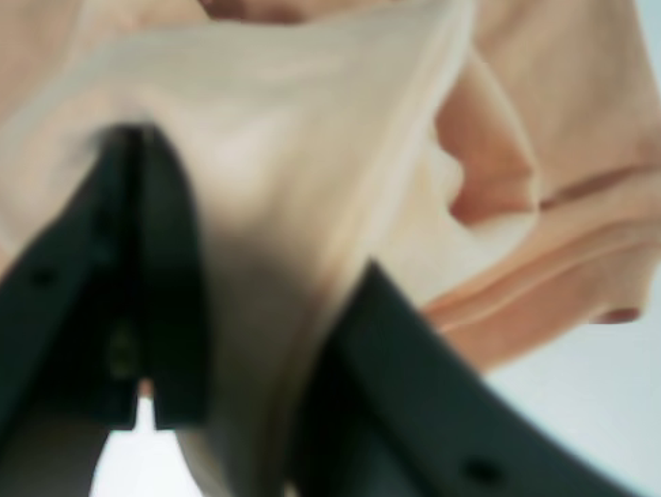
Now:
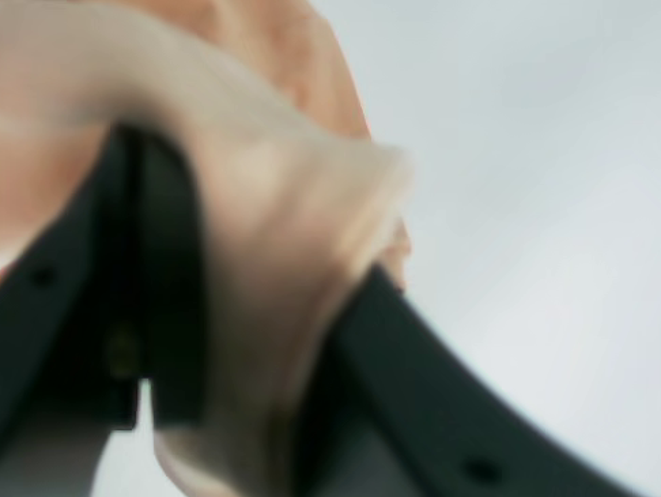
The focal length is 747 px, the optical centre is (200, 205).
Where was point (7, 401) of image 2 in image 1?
on the gripper
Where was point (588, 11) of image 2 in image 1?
out of view
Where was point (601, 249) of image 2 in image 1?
out of view
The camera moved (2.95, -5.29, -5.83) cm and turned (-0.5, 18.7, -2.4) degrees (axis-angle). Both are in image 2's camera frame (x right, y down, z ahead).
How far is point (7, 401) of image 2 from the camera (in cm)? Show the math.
In image 1: it moves with the camera, so can't triangulate
Depth by eye ≈ 6.7 cm
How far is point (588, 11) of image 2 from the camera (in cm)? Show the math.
In image 1: out of view, so can't triangulate
Depth by eye ≈ 38.6 cm
